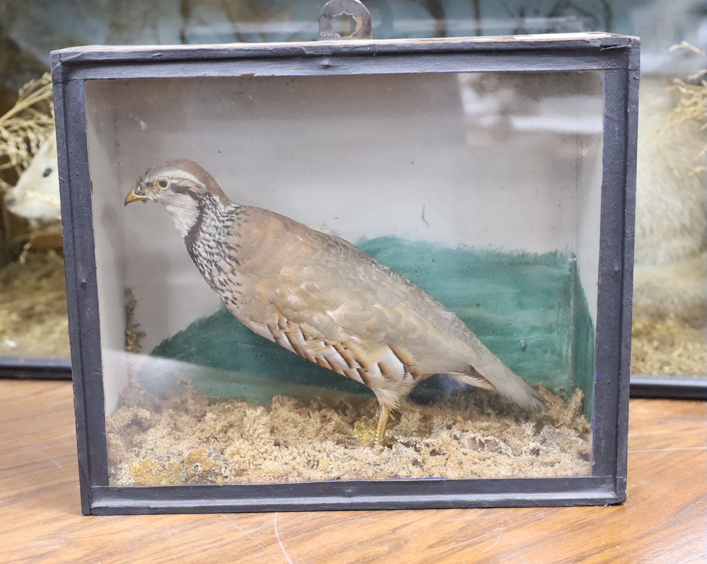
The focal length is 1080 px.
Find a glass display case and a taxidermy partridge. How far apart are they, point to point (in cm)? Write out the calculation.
Glass display case: pixel (350, 271), depth ≈ 78.0 cm
Taxidermy partridge: pixel (323, 293), depth ≈ 77.2 cm
Offset in the image plane ≈ 2.5 cm
Depth offset = 78.0 − 77.2 = 0.8 cm
Distance = √(offset in the image plane² + depth offset²) = √(2.5² + 0.8²) = 2.6 cm
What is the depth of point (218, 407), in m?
0.82
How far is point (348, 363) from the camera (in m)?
0.79
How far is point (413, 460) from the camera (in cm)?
79.4
